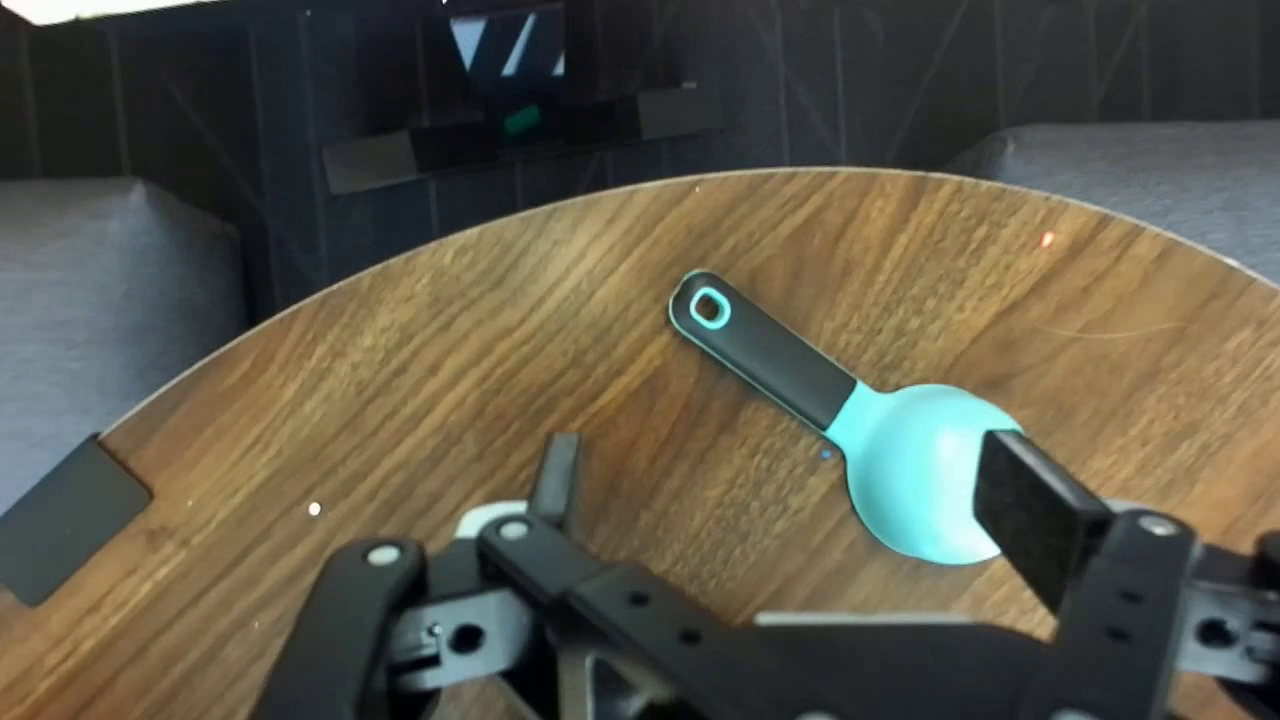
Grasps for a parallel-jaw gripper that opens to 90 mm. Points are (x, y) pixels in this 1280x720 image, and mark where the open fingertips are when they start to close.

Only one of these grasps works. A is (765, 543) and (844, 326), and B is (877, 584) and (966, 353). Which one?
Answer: B

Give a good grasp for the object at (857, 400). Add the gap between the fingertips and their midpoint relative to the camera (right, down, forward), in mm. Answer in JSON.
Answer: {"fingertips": [[812, 485], [969, 467]], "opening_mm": 59, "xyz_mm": [88, 40, 262]}

